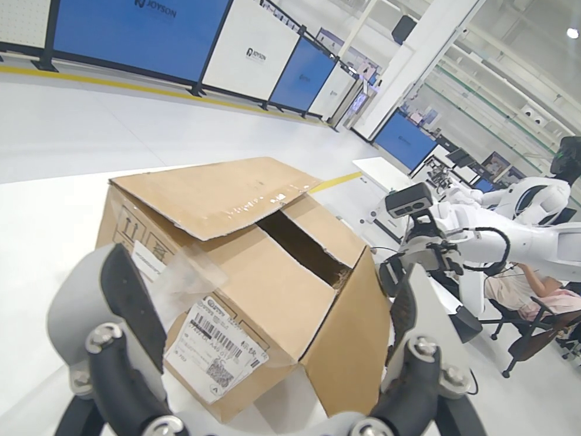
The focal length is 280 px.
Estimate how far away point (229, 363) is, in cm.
25.9
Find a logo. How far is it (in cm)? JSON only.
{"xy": [140, 0], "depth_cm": 195.2}
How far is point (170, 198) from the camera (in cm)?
26.2
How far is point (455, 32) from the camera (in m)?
4.24
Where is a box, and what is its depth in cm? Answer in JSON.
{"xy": [297, 296], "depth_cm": 26.9}
